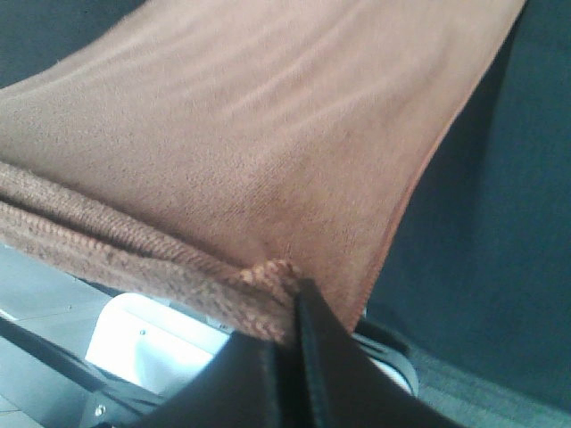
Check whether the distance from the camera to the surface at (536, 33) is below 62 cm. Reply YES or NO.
YES
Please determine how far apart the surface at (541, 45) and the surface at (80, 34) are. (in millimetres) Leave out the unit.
451
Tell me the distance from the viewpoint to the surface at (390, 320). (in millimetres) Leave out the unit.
350
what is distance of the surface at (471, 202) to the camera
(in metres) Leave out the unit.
0.342
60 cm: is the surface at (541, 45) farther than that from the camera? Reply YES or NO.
NO
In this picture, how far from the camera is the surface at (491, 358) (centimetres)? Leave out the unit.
32.4
